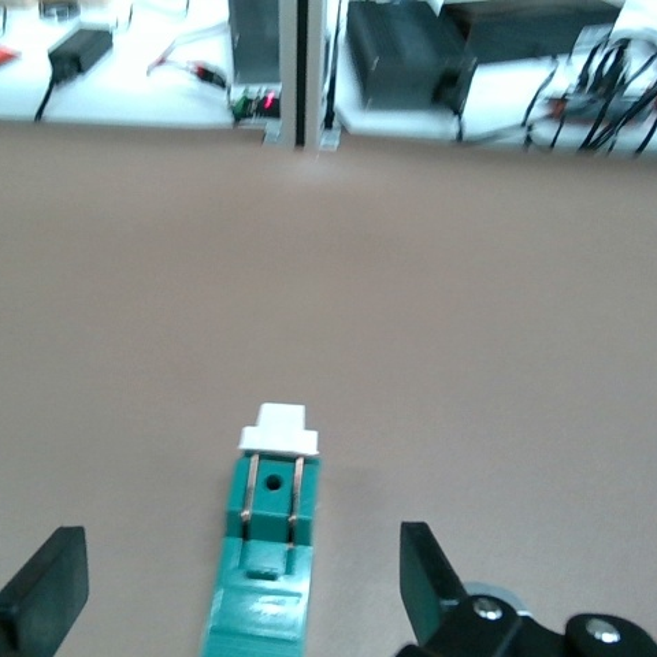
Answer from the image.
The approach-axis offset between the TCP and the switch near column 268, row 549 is 7.3 centimeters.
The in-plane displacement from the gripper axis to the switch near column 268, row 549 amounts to 0.5 centimeters right and 4.2 centimeters down.
